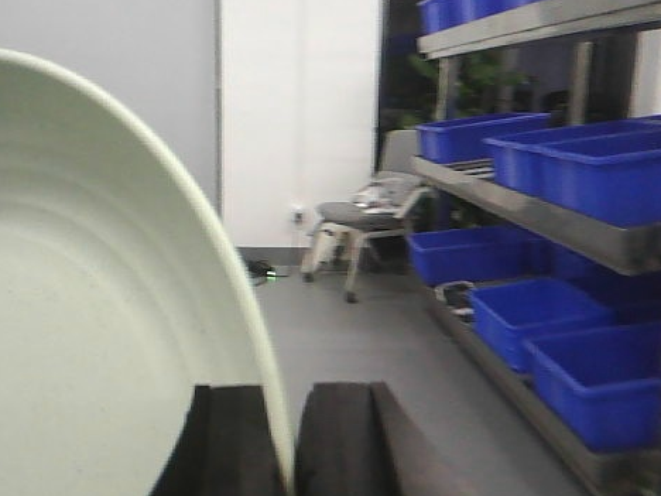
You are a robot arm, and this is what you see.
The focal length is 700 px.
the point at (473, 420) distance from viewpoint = 229 cm.
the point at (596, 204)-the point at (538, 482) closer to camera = The point at (596, 204).
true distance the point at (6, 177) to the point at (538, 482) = 201 cm.
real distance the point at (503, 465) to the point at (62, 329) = 205 cm.
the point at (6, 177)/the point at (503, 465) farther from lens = The point at (503, 465).
